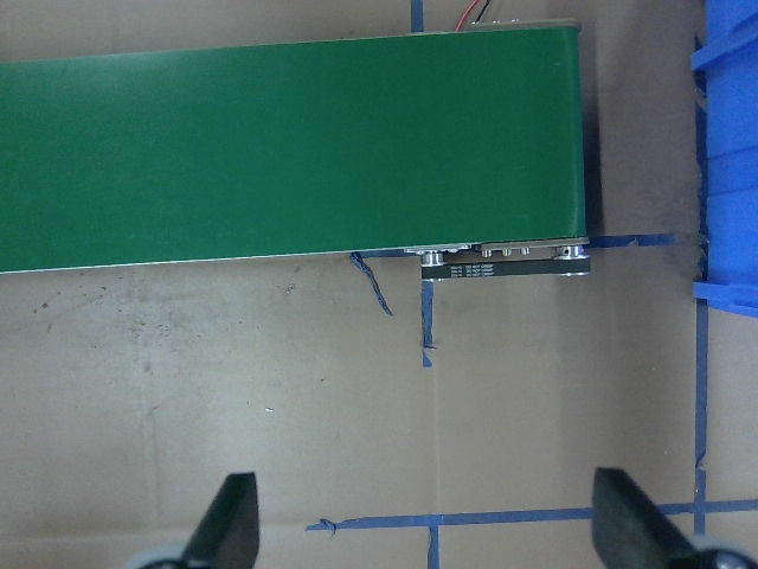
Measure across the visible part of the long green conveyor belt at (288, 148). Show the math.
Real size ≈ 14.8 cm
Endpoints: (282, 44), (295, 252)
Size in pixels = sqrt((295 - 282)^2 + (252 - 44)^2) = 208 px
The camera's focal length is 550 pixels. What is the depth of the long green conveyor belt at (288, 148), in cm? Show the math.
Depth = focal length * real size / size in pixels = 550 * 14.8 / 208 = 39.1 cm
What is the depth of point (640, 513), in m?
0.120
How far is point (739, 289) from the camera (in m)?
0.411
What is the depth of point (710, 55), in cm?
43.0
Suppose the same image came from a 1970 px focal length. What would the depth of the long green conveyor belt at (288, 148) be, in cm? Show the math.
Depth = focal length * real size / size in pixels = 1970 * 14.8 / 208 = 140.2 cm
